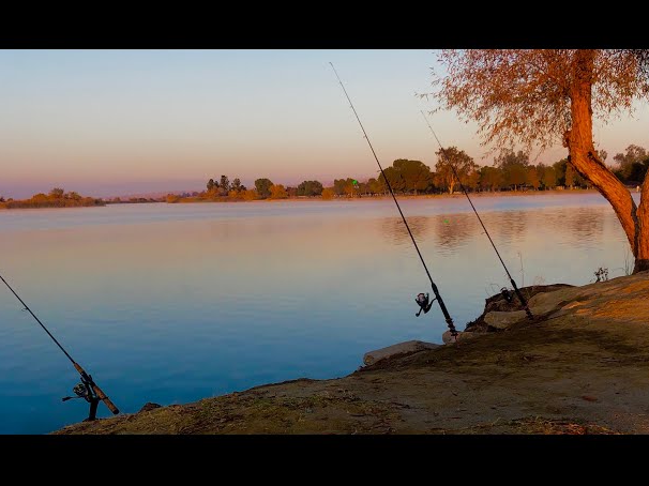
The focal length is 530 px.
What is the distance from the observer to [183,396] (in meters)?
14.5

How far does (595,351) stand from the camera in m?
8.15

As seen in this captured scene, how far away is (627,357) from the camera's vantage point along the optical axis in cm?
767

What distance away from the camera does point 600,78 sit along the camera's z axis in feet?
50.7

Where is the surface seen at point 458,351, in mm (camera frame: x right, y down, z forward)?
(2388, 1933, 9397)

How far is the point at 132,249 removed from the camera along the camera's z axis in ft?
149

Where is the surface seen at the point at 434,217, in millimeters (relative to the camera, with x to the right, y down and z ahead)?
(16344, -3744, 78686)

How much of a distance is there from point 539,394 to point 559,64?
12.3 m

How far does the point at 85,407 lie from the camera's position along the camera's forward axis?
1472cm

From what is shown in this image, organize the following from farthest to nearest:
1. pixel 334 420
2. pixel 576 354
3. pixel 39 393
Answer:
pixel 39 393
pixel 576 354
pixel 334 420

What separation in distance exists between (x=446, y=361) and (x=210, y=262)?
3050 centimetres

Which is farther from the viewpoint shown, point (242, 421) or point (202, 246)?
point (202, 246)

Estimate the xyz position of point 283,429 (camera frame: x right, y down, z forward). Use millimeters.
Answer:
(-413, 1869, 5279)

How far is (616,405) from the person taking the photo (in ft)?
18.5

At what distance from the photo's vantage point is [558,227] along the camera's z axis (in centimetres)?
5316

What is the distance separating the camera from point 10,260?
1542 inches

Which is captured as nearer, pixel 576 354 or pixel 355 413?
pixel 355 413

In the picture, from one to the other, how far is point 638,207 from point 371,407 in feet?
40.2

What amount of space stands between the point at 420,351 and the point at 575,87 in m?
9.52

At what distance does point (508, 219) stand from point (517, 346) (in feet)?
202

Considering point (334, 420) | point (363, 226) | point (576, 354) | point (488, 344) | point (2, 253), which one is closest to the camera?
point (334, 420)

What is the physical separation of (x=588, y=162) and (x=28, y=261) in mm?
37324

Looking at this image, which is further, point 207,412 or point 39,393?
point 39,393
